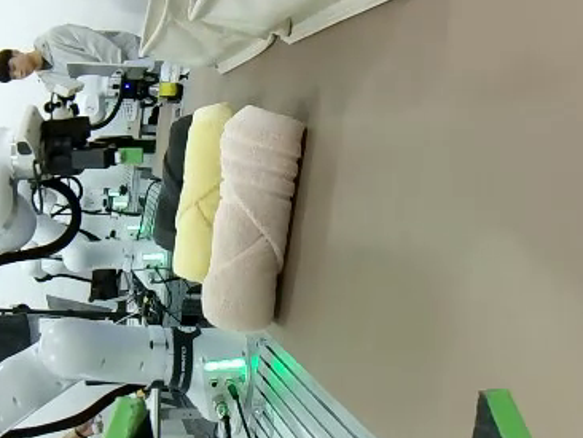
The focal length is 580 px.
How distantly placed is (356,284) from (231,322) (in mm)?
168

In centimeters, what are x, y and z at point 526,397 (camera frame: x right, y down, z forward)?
(11.6, 8.8, 26.0)

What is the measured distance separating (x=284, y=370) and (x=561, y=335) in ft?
2.33

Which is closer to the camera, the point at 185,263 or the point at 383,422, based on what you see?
the point at 383,422

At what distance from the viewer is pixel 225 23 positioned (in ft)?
1.87

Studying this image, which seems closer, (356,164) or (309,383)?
(356,164)

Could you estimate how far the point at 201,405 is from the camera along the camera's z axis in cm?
107.6

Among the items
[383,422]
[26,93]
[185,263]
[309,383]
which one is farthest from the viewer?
[26,93]

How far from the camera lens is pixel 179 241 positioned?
72.1 cm

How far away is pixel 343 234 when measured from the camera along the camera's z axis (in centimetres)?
46.3

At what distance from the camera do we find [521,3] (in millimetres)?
289

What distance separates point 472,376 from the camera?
0.30m

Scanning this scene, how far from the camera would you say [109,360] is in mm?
977

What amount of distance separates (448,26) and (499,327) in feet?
0.64

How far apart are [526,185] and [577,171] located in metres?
0.04

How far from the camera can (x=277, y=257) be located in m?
0.56

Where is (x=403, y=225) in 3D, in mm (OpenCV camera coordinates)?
(75, 4, 381)

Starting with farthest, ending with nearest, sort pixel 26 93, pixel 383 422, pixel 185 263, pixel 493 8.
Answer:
pixel 26 93
pixel 185 263
pixel 383 422
pixel 493 8

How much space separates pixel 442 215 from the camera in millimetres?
343

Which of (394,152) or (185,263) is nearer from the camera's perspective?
(394,152)

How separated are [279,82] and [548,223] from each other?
0.44 m

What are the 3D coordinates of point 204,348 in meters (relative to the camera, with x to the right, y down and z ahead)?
(-0.167, 0.244, 1.075)

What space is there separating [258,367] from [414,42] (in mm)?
762
